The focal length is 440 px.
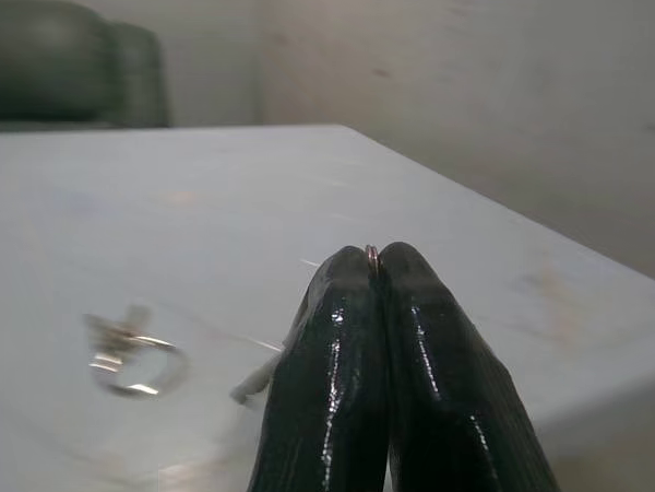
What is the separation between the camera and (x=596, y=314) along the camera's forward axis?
31.8 cm

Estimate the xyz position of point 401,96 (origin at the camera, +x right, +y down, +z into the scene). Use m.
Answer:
(0.151, -0.305, 0.901)

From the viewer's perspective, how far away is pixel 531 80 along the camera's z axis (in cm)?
76.1

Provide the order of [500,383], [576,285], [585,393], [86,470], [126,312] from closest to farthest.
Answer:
[500,383] → [86,470] → [585,393] → [126,312] → [576,285]

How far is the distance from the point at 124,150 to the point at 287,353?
35.22 inches

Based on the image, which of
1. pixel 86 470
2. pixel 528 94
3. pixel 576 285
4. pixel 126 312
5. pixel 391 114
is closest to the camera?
pixel 86 470

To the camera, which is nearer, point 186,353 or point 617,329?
point 186,353

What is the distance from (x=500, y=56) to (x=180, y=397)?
0.784 metres

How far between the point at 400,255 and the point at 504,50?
2.687 feet

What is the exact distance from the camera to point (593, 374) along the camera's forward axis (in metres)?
0.258

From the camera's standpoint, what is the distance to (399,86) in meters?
0.903

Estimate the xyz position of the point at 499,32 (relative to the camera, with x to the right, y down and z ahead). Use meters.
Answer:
(0.303, -0.376, 0.768)

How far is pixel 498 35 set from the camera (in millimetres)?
769

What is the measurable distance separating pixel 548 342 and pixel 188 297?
0.239 metres

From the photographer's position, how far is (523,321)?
302 mm

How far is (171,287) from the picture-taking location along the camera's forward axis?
0.316m

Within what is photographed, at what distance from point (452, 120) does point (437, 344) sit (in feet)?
2.706

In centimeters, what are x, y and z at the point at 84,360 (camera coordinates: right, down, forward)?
(-13.2, 6.2, 24.2)

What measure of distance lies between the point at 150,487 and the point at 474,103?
31.02 inches

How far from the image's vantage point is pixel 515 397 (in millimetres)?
62

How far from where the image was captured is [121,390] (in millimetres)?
225

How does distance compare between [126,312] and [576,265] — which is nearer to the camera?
[126,312]
